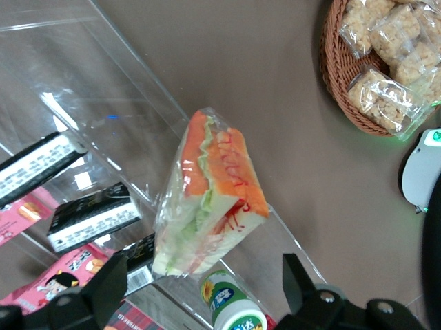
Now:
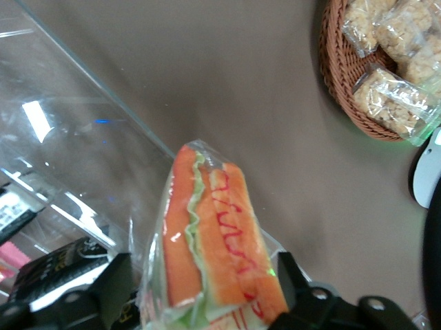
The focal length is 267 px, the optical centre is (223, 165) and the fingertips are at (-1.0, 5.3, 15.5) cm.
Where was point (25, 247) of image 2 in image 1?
[57, 197]
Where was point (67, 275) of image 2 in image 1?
[97, 209]
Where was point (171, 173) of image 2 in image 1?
[188, 128]
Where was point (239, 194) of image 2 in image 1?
[240, 144]
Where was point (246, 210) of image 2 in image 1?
[243, 155]
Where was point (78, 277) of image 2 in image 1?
[106, 211]
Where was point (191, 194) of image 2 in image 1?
[203, 140]
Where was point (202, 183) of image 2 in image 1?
[211, 136]
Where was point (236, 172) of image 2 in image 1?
[237, 133]
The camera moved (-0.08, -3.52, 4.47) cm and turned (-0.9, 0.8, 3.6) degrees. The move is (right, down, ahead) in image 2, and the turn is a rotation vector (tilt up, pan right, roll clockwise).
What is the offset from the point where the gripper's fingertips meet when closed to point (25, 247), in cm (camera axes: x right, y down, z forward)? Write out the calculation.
In image 1: (57, 197)
Lens distortion: small
Corrected for the turn = (57, 197) rotated by (0.9, -0.8, -3.6) degrees = (54, 204)
Parallax in y = 204 − 247 = -43 px
Pixels from centre = 204 − 165 = 39 px
Depth = (focal length × move down − pixels from centre × move ahead) / parallax = (267 × (-3.52) − 39 × 4.47) / (-43) = (-939.84 − 174.33) / (-43) = -1114.17 / (-43) = 25.9 cm
Right of the camera ≈ -19.5 cm
Down from the camera ≈ 8.1 cm
Offset = (right, down, depth) − fingertips = (-19.5, 8.1, 25.9) − (-1.0, 5.3, 15.5) = (-18.5, 2.8, 10.4) cm
Would the fingertips close on that exact spot? no
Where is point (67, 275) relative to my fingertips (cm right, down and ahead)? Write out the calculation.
In image 1: (97, 209)
Lens distortion: small
Corrected for the turn = (97, 209) rotated by (0.9, -0.8, -3.6) degrees = (96, 213)
Parallax in y = 213 − 275 = -62 px
Pixels from centre = 213 − 165 = 48 px
Depth = (focal length × move down − pixels from centre × move ahead) / parallax = (267 × (-3.52) − 48 × 4.47) / (-62) = (-939.84 − 214.56) / (-62) = -1154.4 / (-62) = 18.6 cm
Right of the camera ≈ -11.0 cm
Down from the camera ≈ 7.8 cm
Offset = (right, down, depth) − fingertips = (-11.0, 7.8, 18.6) − (-1.0, 5.3, 15.5) = (-10.0, 2.5, 3.1) cm
Would the fingertips close on that exact spot? no
